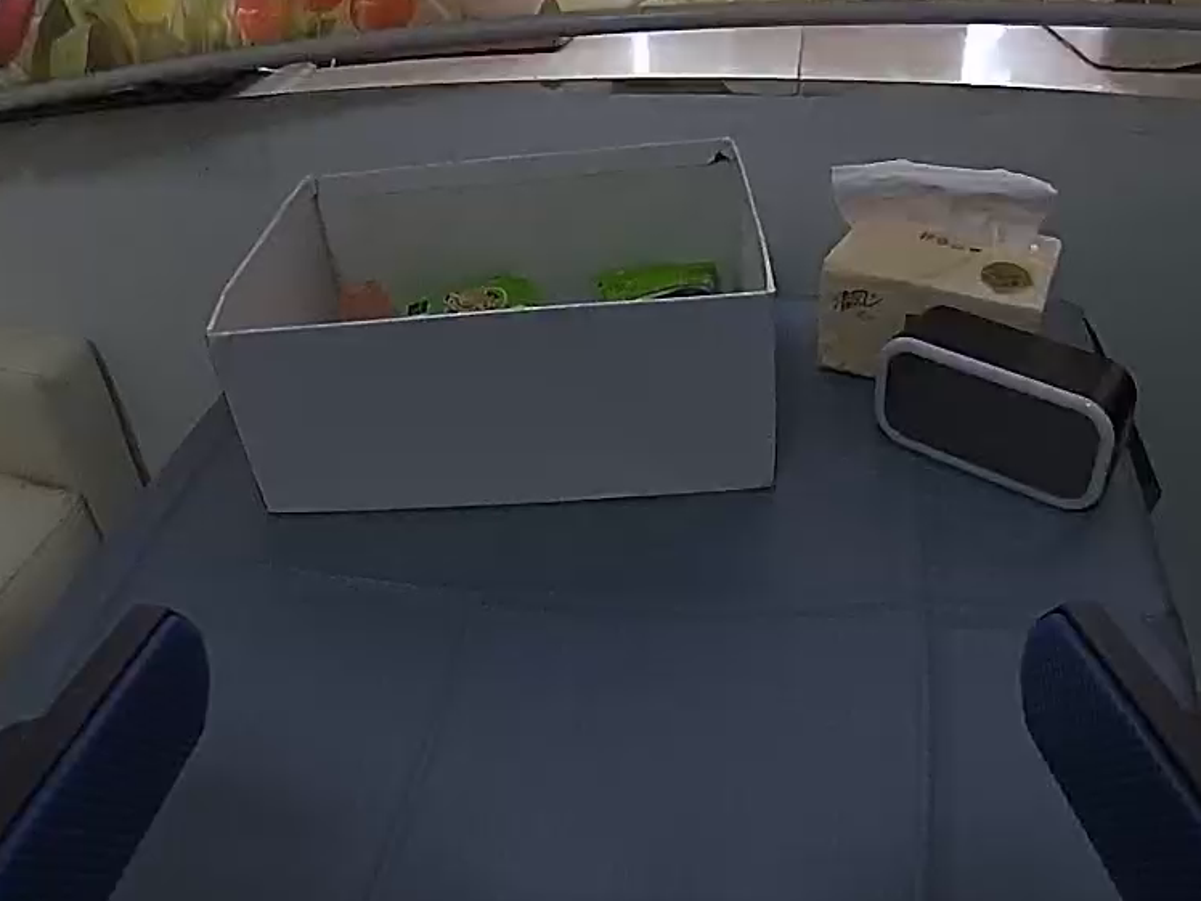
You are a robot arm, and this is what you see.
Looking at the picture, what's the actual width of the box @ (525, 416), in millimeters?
I'd estimate 283 millimeters.
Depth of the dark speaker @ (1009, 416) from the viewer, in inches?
Estimated at 18.8 inches.
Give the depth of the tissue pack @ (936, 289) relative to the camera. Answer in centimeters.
The depth is 53.7 centimeters.
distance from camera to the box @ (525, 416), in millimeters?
496 millimeters.
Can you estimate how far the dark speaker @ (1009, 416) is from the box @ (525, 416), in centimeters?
Close to 24.8 centimeters.
